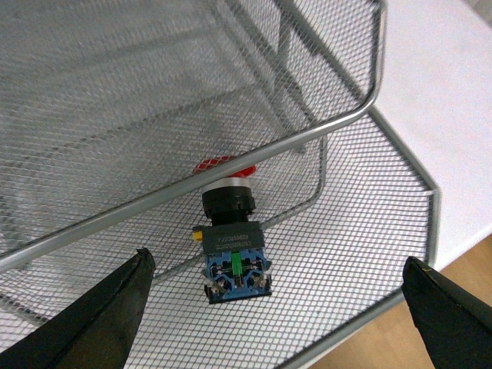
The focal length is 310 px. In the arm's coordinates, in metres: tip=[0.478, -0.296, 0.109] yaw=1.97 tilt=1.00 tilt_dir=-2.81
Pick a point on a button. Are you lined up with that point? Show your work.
Button: pixel (231, 254)
Going straight down, the gripper lands at: (246, 287)
Error right in the image ≈ -0.008 m
Error up in the image ≈ 0.016 m
Image right, in the arm's axes = (cos(yaw), sin(yaw)) = (cos(1.97), sin(1.97)) = (-0.389, 0.921)
Image up, in the arm's axes = (-sin(yaw), cos(yaw)) = (-0.921, -0.389)
Move = error right × image right + error up × image up = -0.008 × (-0.389, 0.921) + 0.016 × (-0.921, -0.389) = (-0.012, -0.014) m
Target = tip + move = (0.478, -0.296) + (-0.012, -0.014) = (0.466, -0.310) m
Length of the move = √((-0.012)² + (-0.014)²) = 0.018 m
Lined up (within 0.02 m)? 0.018 < 0.02, so yes
